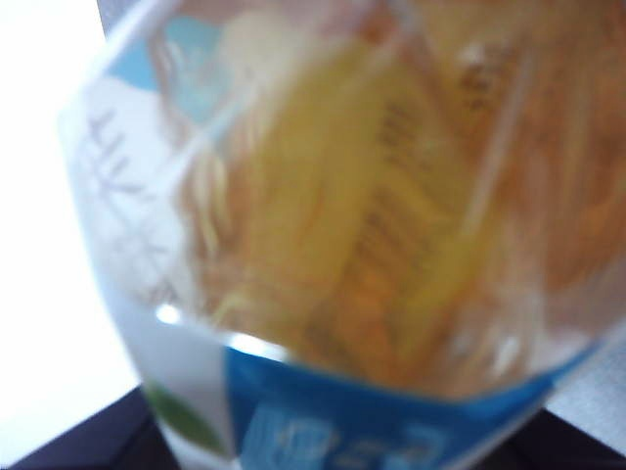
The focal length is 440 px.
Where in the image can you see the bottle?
(372, 224)

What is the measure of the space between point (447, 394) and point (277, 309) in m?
0.168

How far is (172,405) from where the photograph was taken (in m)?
0.086

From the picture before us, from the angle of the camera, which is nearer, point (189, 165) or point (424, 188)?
point (424, 188)

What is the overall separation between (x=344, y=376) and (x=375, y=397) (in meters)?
0.156

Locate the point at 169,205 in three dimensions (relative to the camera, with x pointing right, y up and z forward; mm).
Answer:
(-106, 21, 315)

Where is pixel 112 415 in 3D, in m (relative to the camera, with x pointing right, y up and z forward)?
(-0.037, -0.032, 0.080)

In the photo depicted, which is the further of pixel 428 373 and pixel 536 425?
pixel 428 373

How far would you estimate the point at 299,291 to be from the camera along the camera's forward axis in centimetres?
26.1

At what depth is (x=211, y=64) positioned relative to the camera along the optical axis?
305 mm

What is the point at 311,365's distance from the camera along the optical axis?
23.4 centimetres

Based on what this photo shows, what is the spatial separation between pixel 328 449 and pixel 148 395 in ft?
0.169

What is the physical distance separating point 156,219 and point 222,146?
91 millimetres

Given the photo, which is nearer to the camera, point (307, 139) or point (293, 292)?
point (293, 292)

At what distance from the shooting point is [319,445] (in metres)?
0.117

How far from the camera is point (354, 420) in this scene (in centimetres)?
11.5

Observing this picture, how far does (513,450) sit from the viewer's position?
0.231 feet

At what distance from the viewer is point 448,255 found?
25.8 cm
